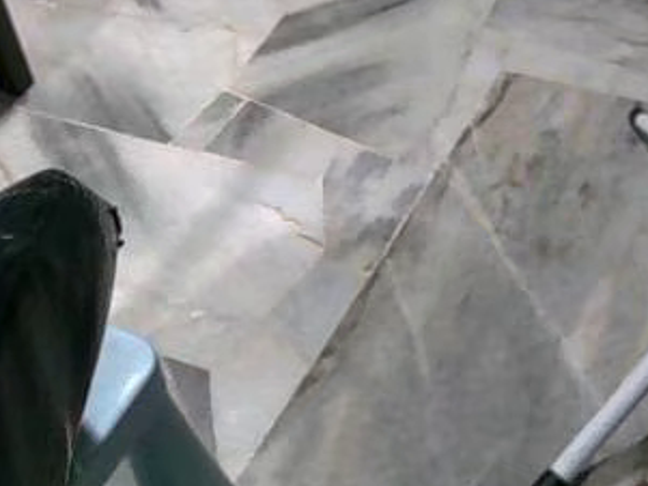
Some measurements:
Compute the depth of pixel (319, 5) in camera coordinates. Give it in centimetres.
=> Pixel (319, 5) sits about 136.0cm away.
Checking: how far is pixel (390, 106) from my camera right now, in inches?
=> Maybe 47.2in.
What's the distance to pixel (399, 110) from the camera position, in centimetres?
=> Somewhere near 119.2cm.
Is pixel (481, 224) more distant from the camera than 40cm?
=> yes
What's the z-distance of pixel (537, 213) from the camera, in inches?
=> I'd estimate 41.9in.
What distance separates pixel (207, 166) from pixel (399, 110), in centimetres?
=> The distance is about 27.3cm.
